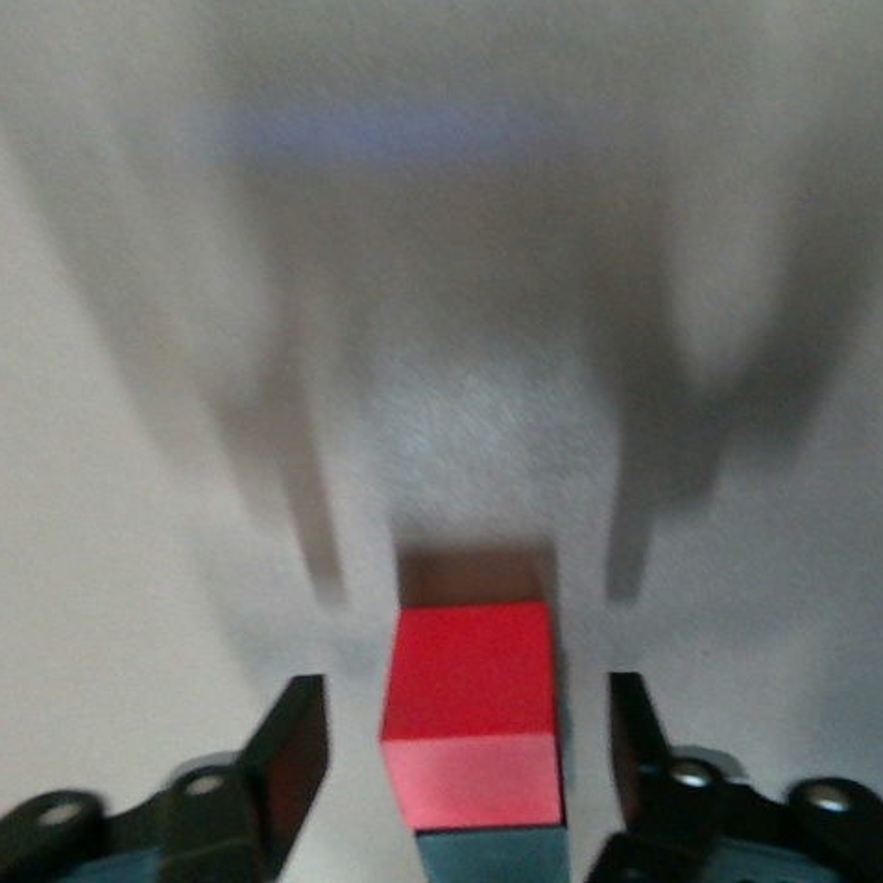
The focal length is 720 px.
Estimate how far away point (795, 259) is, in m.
0.127
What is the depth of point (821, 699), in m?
0.198
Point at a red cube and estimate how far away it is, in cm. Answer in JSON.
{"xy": [470, 745], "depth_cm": 13.9}
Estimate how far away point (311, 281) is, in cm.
12.8
